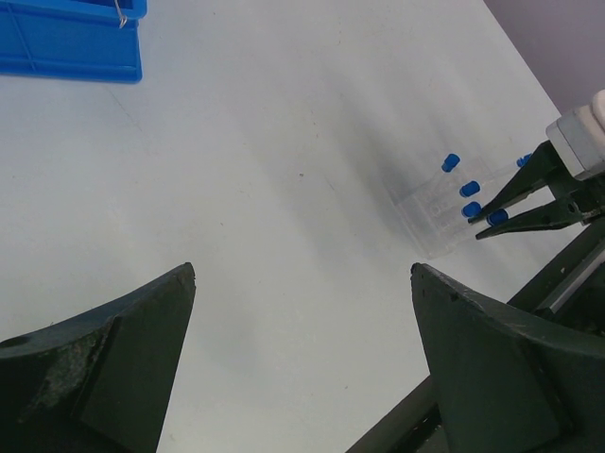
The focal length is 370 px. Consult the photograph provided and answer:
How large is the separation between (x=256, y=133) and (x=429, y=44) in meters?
0.34

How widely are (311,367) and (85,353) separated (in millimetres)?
283

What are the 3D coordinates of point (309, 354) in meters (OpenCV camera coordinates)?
(0.004, 0.115, 0.338)

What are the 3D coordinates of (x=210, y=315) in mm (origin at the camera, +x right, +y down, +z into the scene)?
(-82, 74, 316)

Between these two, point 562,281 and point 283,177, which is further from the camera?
point 562,281

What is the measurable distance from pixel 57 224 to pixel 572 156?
1.244 feet

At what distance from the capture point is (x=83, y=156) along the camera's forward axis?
0.32m

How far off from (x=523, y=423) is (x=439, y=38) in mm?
623

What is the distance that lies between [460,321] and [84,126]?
0.35m

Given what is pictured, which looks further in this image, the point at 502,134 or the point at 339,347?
the point at 502,134

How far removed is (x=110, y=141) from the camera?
13.01 inches

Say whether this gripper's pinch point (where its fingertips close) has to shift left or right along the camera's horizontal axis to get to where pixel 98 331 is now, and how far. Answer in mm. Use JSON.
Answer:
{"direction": "left", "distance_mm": 45}

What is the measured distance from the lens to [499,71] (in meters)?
0.60

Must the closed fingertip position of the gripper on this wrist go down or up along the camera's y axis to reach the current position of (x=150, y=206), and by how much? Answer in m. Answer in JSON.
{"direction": "up", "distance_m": 0.038}

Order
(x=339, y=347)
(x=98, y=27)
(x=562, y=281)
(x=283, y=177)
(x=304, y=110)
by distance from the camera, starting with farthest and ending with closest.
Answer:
(x=562, y=281), (x=304, y=110), (x=283, y=177), (x=339, y=347), (x=98, y=27)

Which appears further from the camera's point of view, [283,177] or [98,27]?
[283,177]

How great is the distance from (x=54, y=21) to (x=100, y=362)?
12.12 inches

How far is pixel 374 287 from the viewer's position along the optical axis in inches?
15.23

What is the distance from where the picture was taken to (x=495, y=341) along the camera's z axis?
83 mm

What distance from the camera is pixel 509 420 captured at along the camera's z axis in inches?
3.06

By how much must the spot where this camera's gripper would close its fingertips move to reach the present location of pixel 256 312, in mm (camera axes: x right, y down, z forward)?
(-42, 57, 183)

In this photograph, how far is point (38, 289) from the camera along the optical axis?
0.903 feet

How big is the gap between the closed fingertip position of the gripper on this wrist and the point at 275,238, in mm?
214

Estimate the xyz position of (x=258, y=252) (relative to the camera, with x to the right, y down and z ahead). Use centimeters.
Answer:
(-4.5, 2.2, 35.1)

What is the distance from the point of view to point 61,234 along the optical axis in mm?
293

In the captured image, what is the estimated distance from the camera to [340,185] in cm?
41.1

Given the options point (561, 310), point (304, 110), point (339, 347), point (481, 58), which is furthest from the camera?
point (481, 58)
